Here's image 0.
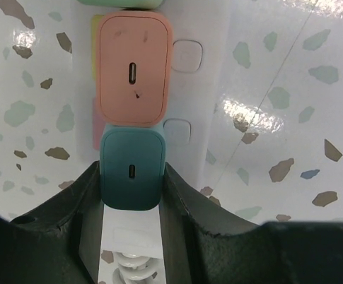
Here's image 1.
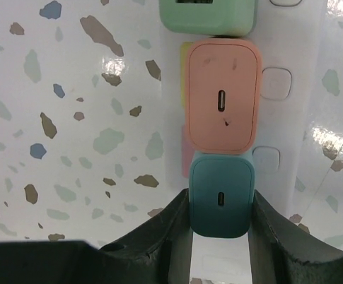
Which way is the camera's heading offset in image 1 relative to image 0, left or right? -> left
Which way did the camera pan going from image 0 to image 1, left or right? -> left
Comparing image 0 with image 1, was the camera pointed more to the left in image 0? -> no
